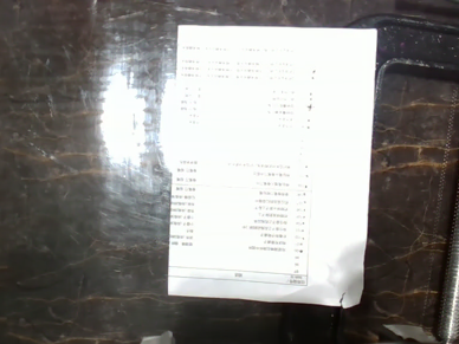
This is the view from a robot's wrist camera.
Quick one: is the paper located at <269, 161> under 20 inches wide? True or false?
True.

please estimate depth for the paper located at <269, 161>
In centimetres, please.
41.5 centimetres.

